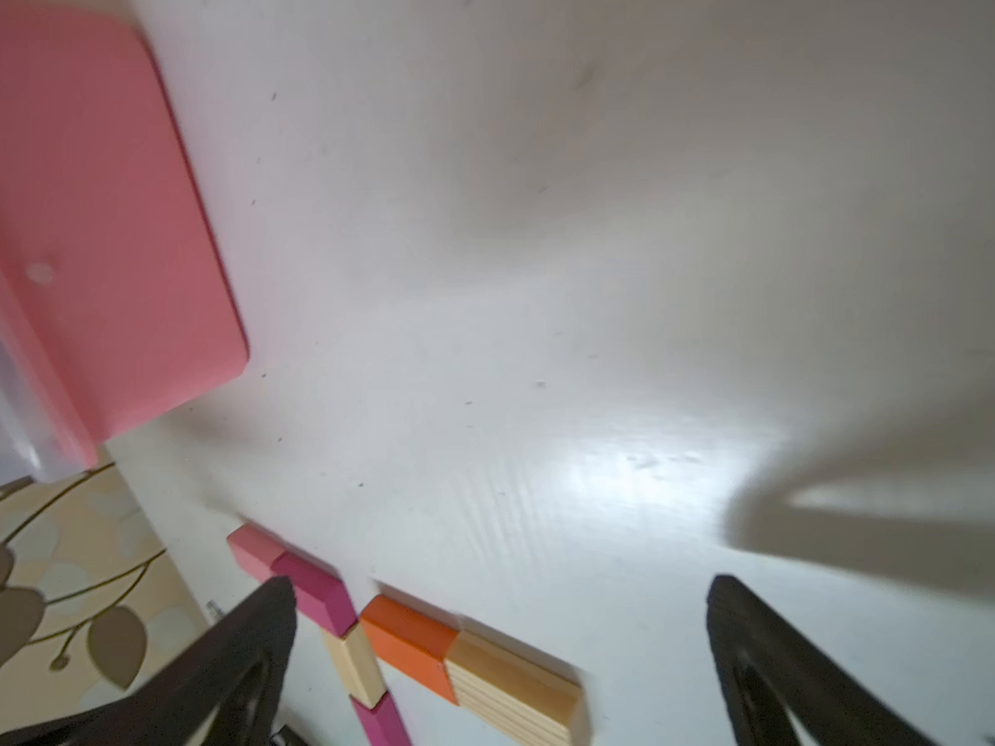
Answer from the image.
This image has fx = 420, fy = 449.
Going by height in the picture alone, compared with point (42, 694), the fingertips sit higher.
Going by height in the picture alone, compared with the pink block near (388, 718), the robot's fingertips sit higher.
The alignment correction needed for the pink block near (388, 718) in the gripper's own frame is 0.07 m left and 0.22 m down.
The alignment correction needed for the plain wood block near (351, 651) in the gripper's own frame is 0.09 m left and 0.16 m down.
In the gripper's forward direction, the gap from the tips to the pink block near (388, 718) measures 0.08 m.
